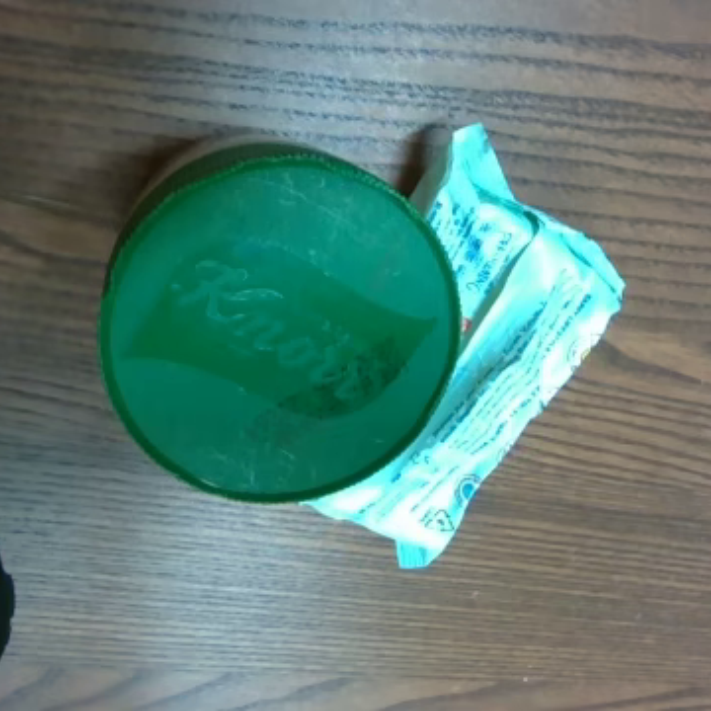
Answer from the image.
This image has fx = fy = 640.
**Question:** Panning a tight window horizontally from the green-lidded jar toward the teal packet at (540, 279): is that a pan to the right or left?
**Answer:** right

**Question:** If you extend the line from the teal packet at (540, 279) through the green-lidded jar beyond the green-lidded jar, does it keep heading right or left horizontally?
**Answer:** left

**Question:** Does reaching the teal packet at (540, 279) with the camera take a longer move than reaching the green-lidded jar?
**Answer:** yes

